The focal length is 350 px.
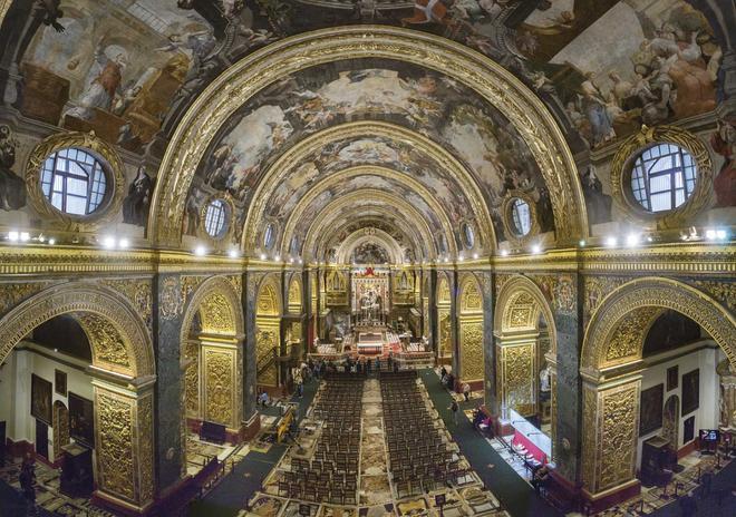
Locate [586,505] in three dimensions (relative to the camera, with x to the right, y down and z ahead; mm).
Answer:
(6496, 7360, 10289)

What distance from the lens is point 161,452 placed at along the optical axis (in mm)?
10242

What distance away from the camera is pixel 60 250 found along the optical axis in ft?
24.5

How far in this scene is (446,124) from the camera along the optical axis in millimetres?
13648

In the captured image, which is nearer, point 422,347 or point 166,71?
point 166,71

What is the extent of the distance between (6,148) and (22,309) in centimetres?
307

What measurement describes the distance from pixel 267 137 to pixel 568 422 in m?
14.5

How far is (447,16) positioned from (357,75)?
4076mm

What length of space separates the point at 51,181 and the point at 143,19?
3979 mm

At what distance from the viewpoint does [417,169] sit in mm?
20047

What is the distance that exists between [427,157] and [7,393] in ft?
66.5

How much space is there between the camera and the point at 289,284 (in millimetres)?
24703

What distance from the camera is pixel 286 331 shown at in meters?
22.0

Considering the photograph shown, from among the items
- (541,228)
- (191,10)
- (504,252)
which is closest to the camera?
(191,10)

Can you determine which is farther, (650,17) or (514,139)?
(514,139)

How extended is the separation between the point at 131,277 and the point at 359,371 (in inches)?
739

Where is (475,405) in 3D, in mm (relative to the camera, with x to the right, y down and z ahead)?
(6072, 8275, 19484)

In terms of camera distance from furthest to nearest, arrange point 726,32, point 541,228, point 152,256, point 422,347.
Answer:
point 422,347 → point 541,228 → point 152,256 → point 726,32

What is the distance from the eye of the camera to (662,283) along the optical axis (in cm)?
805

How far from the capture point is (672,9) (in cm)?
625

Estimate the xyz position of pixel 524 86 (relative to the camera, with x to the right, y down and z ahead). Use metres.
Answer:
(4.36, -4.79, 9.60)

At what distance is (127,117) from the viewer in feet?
27.6

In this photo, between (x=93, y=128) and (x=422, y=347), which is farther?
(x=422, y=347)
